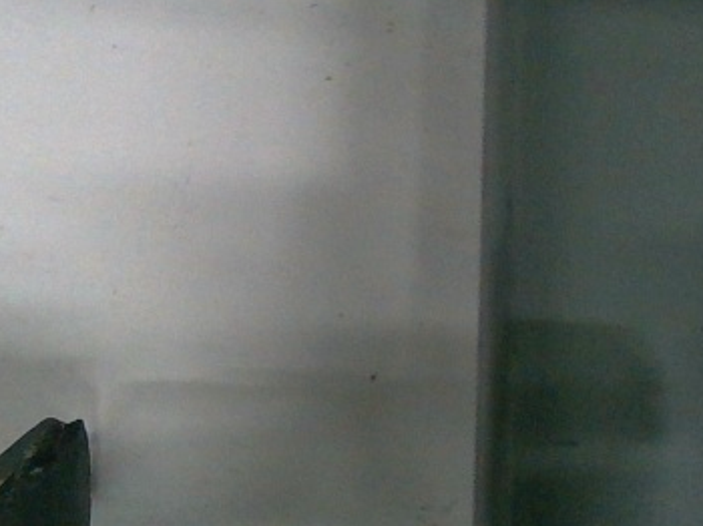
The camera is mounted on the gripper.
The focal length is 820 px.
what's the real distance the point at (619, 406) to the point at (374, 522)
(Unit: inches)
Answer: around 1.5 inches
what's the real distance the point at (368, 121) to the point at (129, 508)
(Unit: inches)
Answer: around 2.5 inches
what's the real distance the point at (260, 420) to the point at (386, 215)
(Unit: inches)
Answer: around 1.4 inches
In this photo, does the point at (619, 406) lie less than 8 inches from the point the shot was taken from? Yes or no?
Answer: yes
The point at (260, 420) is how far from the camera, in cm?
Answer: around 11.1 centimetres
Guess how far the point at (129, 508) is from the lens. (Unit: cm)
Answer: around 10.7 centimetres
